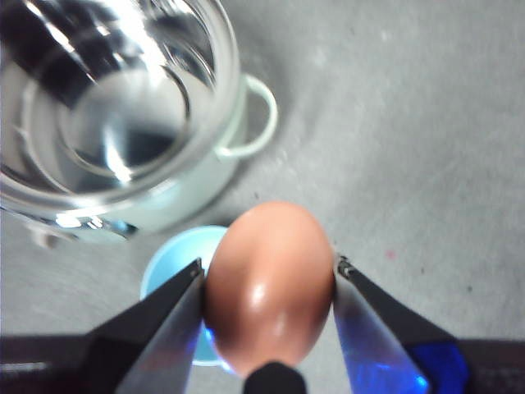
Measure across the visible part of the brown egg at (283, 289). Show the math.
Actual size ~ 4.1 cm
Endpoints: (205, 286), (332, 292)
Apparent size = sqrt((332 - 205)**2 + (292 - 286)**2) = 127 px
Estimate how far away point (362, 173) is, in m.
0.41
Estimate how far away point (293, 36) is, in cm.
43.5
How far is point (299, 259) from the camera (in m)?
0.11
